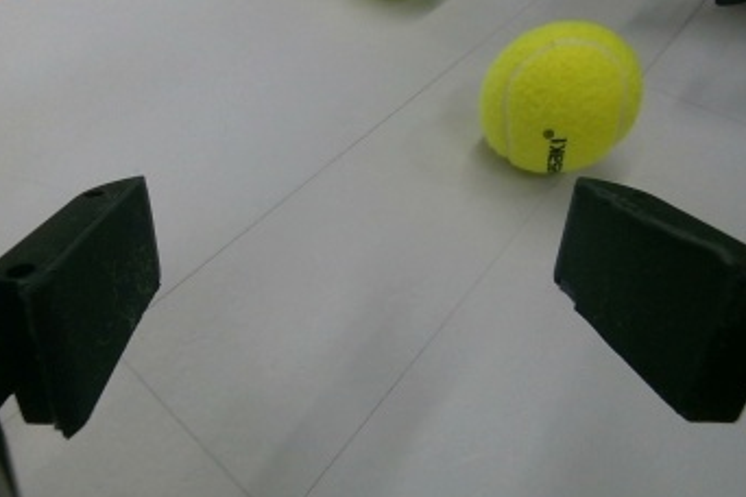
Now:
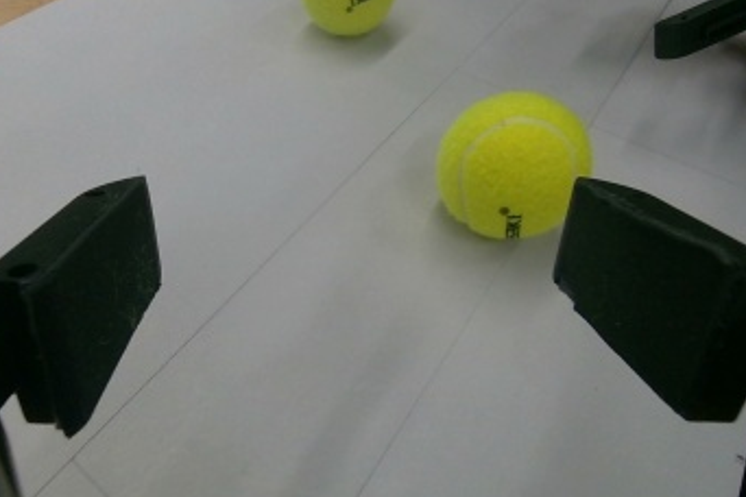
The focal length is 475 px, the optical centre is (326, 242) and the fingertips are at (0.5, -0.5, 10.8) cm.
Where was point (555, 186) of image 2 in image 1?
[603, 108]
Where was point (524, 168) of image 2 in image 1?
[572, 87]
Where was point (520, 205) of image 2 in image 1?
[565, 128]
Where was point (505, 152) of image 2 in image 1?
[553, 71]
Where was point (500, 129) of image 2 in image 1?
[549, 50]
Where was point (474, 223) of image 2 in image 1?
[515, 154]
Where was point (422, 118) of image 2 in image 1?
[465, 68]
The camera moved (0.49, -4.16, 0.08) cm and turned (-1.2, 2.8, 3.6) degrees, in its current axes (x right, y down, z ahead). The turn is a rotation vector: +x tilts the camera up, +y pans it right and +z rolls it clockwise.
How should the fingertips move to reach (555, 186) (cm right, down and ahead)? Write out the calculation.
In image 1: (603, 108)
Lens distortion: small
Without the rotation = (603, 108) rotated by (1.2, -2.8, -3.6) degrees = (565, 85)
Shift in y = 85 - 186 = -101 px
Pixels from centre = 85 - 242 = -157 px
Depth = (focal length * move down - pixels from centre * move ahead) / shift = (475 * (-4.16) - (-157) * 0.08) / (-101) = (-1976 - (-12.56)) / (-101) = -1963.44 / (-101) = 19.4 cm
Right of the camera = (x - centre x) * depth / focal length = (555 - 326) * 19.4 / 475 = 9.4 cm
Down from the camera = (y - centre y) * depth / focal length = (186 - 242) * 19.4 / 475 = -2.3 cm
Offset = (right, down, depth) - fingertips = (9.4, -2.3, 19.4) - (0.5, -0.5, 10.8) = (8.9, -1.8, 8.6) cm
Between the fingers? no
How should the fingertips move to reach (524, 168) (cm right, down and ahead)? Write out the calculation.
In image 1: (572, 87)
Lens distortion: small
Without the rotation = (572, 87) rotated by (1.2, -2.8, -3.6) degrees = (535, 65)
Shift in y = 65 - 168 = -103 px
Pixels from centre = 65 - 242 = -177 px
Depth = (focal length * move down - pixels from centre * move ahead) / shift = (475 * (-4.16) - (-177) * 0.08) / (-103) = (-1976 - (-14.16)) / (-103) = -1961.84 / (-103) = 19.0 cm
Right of the camera = (x - centre x) * depth / focal length = (524 - 326) * 19.0 / 475 = 7.9 cm
Down from the camera = (y - centre y) * depth / focal length = (168 - 242) * 19.0 / 475 = -3.0 cm
Offset = (right, down, depth) - fingertips = (7.9, -3.0, 19.0) - (0.5, -0.5, 10.8) = (7.4, -2.5, 8.2) cm
Between the fingers? no
